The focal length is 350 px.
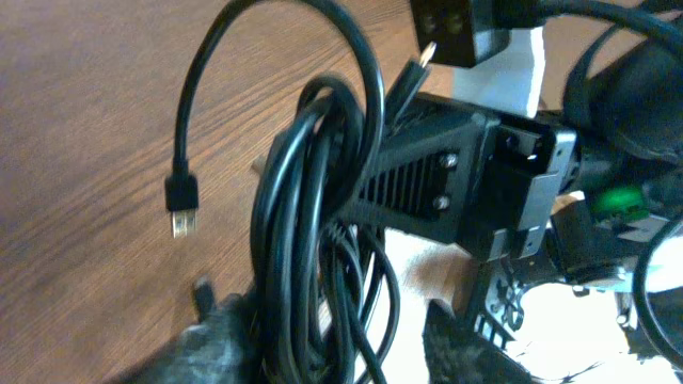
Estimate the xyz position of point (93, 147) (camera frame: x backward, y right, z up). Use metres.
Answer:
(-0.258, -0.187, 0.034)

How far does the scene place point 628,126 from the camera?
178 mm

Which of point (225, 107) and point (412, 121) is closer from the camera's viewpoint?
point (412, 121)

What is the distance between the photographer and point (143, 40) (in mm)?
312

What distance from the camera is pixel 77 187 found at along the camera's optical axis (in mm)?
243

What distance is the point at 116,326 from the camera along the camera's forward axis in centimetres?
22.7

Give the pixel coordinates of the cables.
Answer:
(319, 203)

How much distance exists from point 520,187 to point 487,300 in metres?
0.296

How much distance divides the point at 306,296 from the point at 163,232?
0.211 meters

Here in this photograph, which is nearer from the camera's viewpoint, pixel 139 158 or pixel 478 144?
pixel 478 144

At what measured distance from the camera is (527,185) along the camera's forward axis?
5.88 inches

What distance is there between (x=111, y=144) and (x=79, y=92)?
49 mm

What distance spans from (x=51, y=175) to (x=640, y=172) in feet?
1.272

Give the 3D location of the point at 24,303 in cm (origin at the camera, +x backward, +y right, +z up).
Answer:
(-20.7, -19.2, -6.7)

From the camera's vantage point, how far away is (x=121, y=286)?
23.6 cm

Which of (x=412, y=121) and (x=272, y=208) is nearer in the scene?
(x=272, y=208)

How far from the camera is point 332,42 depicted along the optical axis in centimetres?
46.3

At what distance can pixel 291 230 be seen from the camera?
0.311 ft
